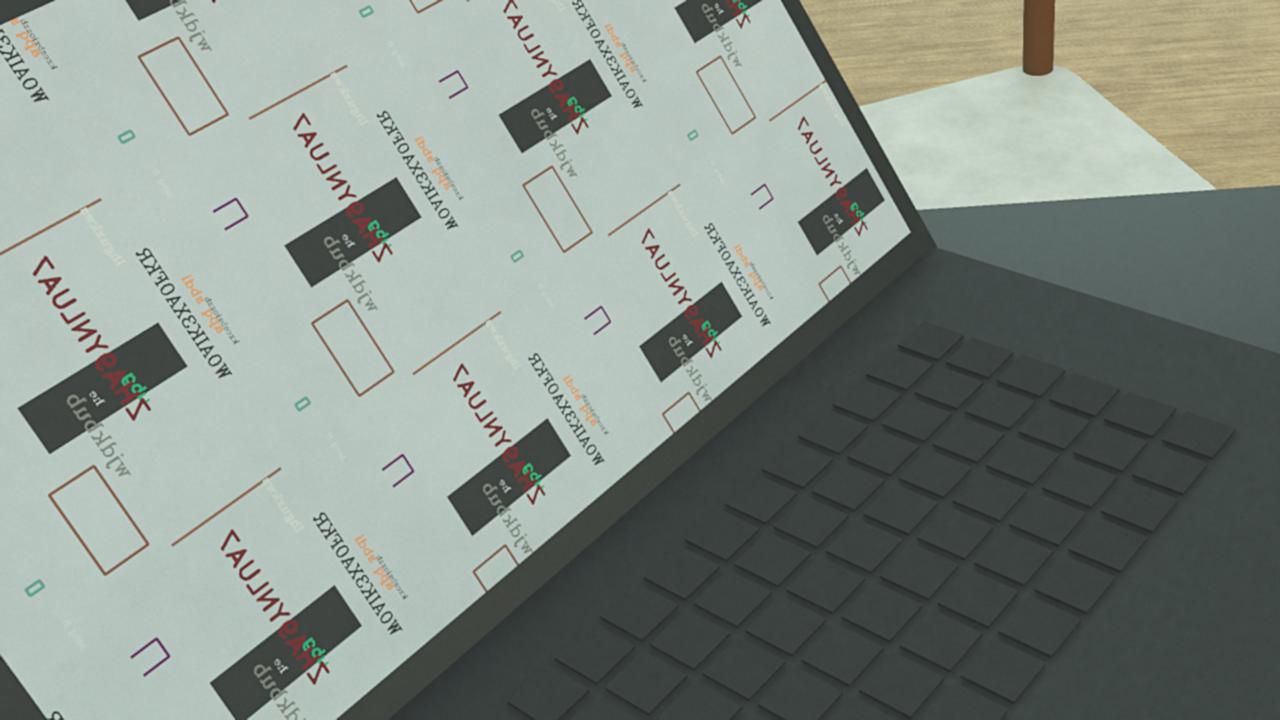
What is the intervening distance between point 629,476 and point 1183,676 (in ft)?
0.562

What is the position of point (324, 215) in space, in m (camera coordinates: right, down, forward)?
(-0.089, -0.041, 0.438)

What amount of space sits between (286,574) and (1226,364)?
300 mm

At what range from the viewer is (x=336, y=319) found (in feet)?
1.425

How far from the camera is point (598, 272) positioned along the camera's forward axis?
487mm

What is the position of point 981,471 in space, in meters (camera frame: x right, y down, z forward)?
(0.104, 0.034, 0.471)

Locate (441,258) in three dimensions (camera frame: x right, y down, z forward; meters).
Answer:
(-0.058, -0.030, 0.457)

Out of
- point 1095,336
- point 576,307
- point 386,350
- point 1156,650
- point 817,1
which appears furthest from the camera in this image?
point 817,1

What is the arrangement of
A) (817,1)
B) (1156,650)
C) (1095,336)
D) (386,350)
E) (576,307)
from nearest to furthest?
(1156,650) < (386,350) < (576,307) < (1095,336) < (817,1)

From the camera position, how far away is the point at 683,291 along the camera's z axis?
505 mm

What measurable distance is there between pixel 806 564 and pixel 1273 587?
4.99 inches

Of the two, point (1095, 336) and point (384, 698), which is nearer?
point (384, 698)

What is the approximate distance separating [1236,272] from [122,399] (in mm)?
384

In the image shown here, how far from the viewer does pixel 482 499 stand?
0.451m

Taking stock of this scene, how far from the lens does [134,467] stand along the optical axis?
0.396 meters

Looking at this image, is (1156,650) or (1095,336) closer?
(1156,650)

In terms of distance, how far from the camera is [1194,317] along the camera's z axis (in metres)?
0.539

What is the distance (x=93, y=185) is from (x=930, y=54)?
2.239 metres

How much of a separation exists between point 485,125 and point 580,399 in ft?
0.290

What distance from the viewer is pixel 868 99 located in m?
2.414

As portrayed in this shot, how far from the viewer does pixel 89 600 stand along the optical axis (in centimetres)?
38.4

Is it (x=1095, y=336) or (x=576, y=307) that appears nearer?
(x=576, y=307)

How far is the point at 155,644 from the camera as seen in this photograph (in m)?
0.392
